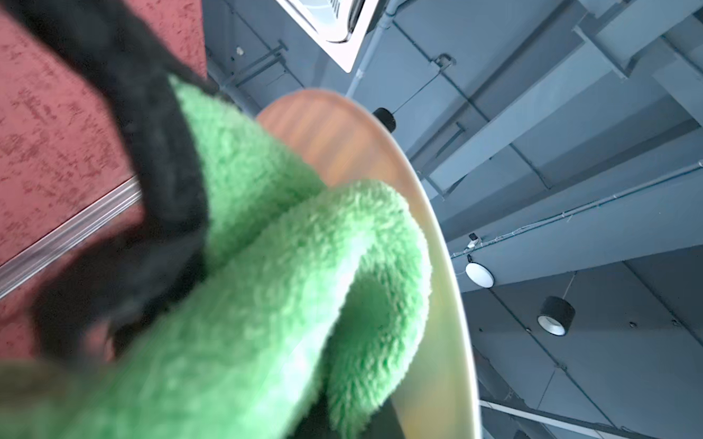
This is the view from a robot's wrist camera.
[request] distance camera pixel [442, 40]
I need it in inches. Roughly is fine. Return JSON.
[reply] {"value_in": 96}
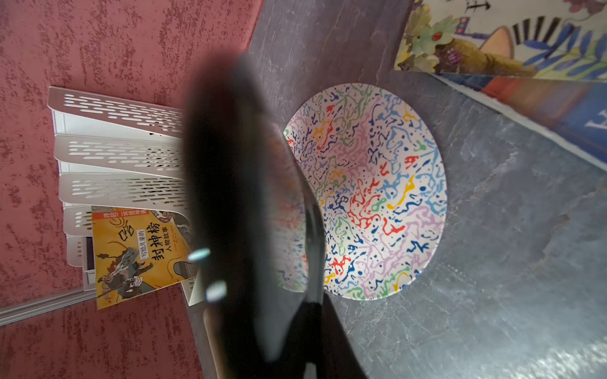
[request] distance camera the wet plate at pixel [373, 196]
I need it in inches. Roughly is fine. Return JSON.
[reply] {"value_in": 10}
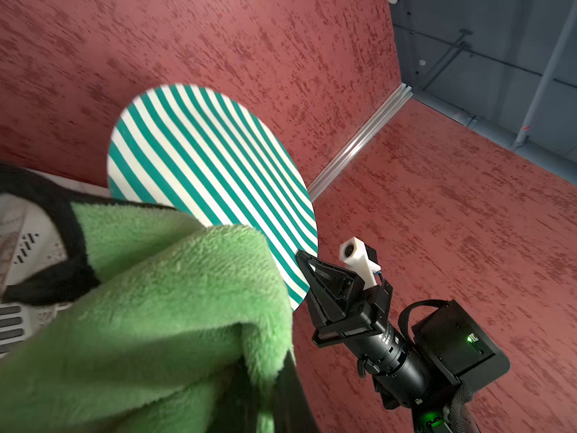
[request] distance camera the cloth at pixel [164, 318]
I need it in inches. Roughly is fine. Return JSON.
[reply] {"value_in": 3}
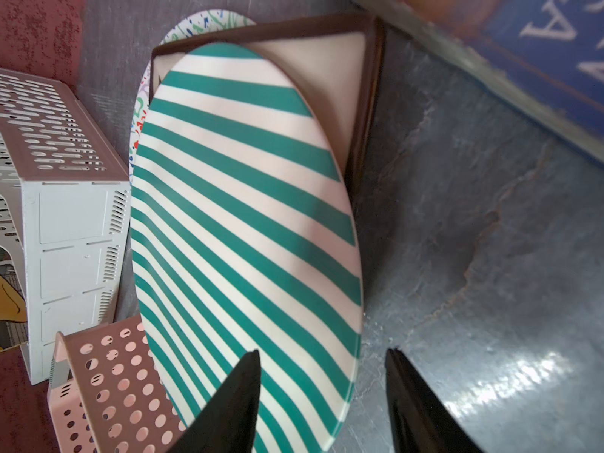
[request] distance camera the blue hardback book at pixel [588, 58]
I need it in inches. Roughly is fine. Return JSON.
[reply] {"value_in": 3}
